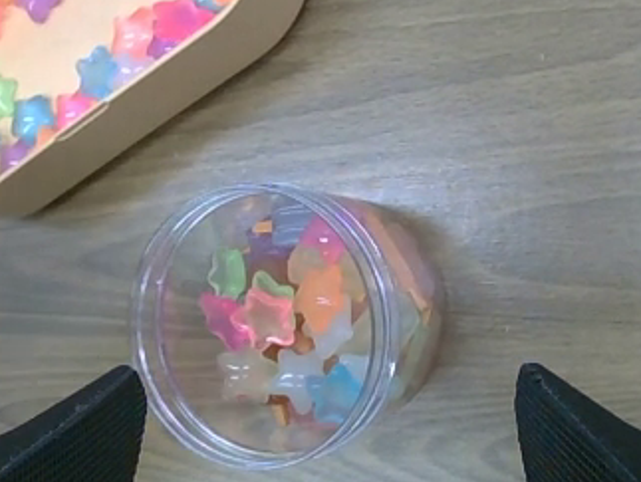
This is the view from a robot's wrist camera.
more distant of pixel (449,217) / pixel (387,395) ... Pixel (449,217).
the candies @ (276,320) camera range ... 24.3 cm.
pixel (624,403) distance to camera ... 23.5 cm.
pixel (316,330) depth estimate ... 24.0 cm.
